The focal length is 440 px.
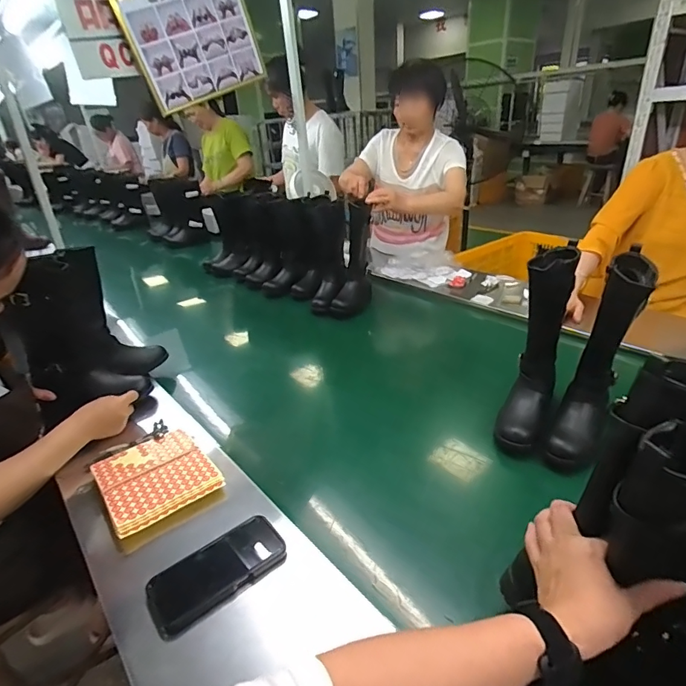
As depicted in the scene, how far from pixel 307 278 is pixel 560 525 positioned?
1193 millimetres

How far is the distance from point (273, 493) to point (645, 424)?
1.920 m

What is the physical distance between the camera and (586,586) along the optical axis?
1.233ft

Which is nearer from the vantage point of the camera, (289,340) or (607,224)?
(607,224)

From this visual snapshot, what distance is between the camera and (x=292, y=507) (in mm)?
2135

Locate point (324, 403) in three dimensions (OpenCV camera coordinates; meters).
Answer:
(-0.087, 0.285, 2.060)

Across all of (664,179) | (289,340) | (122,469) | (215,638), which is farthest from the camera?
(289,340)

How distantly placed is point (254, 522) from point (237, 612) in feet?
0.364

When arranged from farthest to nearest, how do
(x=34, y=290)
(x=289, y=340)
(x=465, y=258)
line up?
(x=465, y=258) > (x=289, y=340) > (x=34, y=290)

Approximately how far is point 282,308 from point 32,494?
3.202 feet

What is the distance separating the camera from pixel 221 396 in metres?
1.839

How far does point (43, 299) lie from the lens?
83.7cm

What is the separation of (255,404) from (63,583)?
113.9 centimetres

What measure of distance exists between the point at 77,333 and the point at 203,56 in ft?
3.330

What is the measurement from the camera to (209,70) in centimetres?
142.3

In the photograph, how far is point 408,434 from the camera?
7.149 feet

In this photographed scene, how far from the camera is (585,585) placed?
0.377 m

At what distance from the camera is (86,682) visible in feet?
3.212

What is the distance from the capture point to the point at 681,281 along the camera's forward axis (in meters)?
1.298

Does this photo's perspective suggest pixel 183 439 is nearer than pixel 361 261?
Yes

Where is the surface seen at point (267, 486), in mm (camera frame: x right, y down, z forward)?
(-351, 670, 2044)

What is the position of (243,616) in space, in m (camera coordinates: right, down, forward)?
(-0.124, 0.341, 0.546)

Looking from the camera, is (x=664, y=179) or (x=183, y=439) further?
(x=664, y=179)
